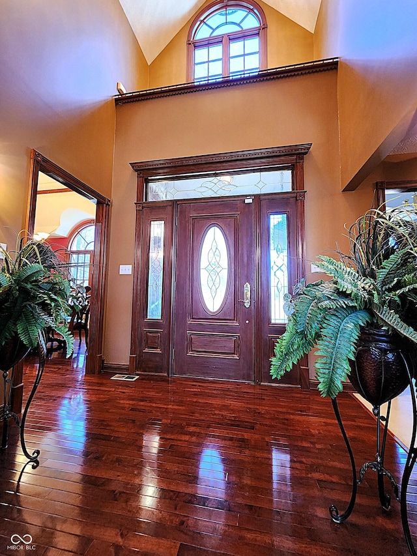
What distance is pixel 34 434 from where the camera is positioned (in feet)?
6.20

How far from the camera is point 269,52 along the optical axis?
4.48 metres

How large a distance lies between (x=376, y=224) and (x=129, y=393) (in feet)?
8.43

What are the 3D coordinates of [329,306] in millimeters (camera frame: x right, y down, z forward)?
(450, 107, 1021)

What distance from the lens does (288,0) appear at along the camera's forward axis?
4242 millimetres

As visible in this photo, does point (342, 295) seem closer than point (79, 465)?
Yes

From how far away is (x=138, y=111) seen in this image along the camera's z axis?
3.82 m

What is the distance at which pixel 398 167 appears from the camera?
119 inches

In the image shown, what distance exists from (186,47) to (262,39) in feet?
4.25

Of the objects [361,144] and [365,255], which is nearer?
[365,255]

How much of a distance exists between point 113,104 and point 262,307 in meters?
3.43

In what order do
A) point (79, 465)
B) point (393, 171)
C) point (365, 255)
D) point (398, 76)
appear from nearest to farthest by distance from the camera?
point (365, 255) < point (79, 465) < point (398, 76) < point (393, 171)

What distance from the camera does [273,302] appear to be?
3238 mm

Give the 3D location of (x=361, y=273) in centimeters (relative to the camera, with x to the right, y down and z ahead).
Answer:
(66, -2, 119)

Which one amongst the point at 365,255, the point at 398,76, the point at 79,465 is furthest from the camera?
the point at 398,76

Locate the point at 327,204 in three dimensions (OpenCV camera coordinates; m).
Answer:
(1.39, -0.86, 3.21)

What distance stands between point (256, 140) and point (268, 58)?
7.13ft

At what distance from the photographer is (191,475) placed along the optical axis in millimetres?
1459

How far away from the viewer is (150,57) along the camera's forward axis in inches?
189

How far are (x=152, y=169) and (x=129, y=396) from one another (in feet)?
9.19

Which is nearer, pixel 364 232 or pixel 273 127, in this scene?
pixel 364 232

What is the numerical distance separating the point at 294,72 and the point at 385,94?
172 centimetres

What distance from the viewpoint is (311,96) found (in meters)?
3.36
